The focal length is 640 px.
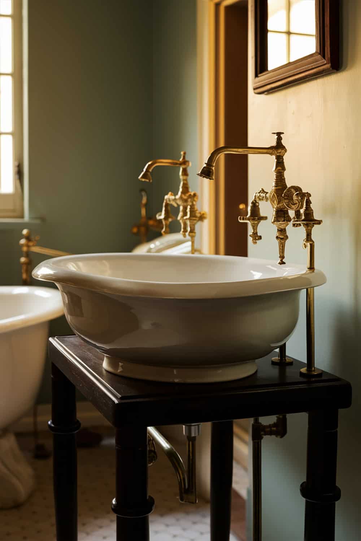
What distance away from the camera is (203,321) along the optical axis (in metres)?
0.97

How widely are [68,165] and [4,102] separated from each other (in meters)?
0.43

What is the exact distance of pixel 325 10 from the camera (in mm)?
1241

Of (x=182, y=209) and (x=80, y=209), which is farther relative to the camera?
(x=80, y=209)

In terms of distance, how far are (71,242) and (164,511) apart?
130cm

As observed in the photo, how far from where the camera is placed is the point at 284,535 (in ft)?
4.96

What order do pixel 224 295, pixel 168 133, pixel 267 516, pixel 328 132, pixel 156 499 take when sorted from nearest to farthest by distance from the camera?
pixel 224 295
pixel 328 132
pixel 267 516
pixel 156 499
pixel 168 133

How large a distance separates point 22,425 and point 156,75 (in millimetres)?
1675

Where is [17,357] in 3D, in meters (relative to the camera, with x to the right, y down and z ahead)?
(-0.54, 0.29, 2.11)

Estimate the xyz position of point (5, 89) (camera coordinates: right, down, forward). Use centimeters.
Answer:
(-80, -83, 292)

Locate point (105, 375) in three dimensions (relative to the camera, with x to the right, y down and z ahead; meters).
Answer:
(-0.13, 0.18, 1.10)

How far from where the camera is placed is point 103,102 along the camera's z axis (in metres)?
2.90

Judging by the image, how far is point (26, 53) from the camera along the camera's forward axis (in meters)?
2.79

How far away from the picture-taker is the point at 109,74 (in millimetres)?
2891

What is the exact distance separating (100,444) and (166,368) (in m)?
1.74

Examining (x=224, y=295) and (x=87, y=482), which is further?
(x=87, y=482)

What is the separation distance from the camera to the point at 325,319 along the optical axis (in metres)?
1.34

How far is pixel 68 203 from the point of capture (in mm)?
2871

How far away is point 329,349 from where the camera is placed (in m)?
1.33

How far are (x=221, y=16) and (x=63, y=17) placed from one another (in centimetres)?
92

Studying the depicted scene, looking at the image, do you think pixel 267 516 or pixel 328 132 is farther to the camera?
pixel 267 516

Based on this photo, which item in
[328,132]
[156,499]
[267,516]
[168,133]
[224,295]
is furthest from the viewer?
[168,133]

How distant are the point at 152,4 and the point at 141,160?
707mm
